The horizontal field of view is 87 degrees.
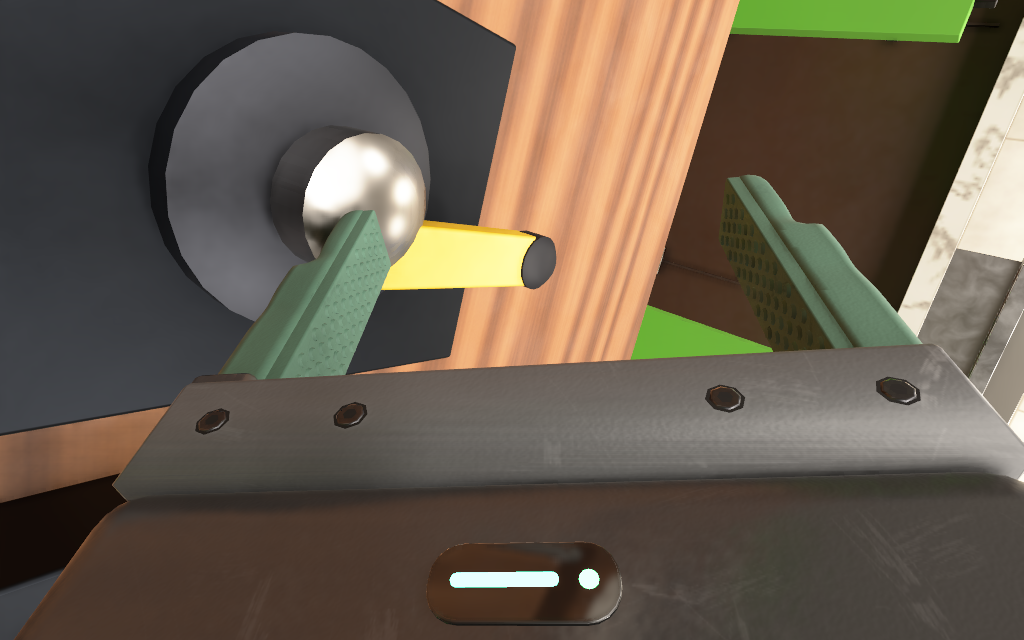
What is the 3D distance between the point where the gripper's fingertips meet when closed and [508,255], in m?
0.077

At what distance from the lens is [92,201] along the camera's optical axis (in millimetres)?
149

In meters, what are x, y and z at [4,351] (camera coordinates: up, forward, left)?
(-0.008, 0.145, 0.136)

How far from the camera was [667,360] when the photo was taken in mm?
77

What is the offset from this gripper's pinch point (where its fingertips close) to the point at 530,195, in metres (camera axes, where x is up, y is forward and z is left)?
(0.064, 0.241, -0.003)

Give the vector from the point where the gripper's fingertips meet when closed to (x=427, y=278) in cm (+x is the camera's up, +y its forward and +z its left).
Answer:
(-1.3, 4.2, 4.2)

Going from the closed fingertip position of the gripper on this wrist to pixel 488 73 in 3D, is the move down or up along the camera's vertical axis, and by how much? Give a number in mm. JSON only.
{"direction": "up", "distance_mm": 84}

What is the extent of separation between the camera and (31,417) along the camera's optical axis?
0.507 feet

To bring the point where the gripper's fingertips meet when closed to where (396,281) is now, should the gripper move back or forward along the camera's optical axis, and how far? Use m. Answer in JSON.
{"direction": "forward", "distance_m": 0.030}

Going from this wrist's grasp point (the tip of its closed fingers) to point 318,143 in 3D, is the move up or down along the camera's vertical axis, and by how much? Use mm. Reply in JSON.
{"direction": "up", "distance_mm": 24}

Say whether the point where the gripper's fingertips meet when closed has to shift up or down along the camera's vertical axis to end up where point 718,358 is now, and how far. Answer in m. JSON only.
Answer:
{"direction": "down", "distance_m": 0.034}

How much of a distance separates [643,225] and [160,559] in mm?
557

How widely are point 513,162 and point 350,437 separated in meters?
0.328

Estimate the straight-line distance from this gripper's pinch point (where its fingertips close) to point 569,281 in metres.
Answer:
0.332

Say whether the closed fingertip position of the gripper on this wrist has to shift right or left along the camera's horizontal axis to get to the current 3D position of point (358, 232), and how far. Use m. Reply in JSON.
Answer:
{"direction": "left", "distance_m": 0.053}

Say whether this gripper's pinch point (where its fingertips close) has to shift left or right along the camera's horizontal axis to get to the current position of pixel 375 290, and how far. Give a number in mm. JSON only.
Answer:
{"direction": "left", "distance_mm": 50}

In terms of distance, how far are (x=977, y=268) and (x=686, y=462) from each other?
1809 millimetres

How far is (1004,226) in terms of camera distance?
2.376 m

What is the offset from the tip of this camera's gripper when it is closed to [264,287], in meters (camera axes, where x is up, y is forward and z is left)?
(-0.018, 0.019, 0.093)

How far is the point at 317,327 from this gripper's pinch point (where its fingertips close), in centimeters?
7.4
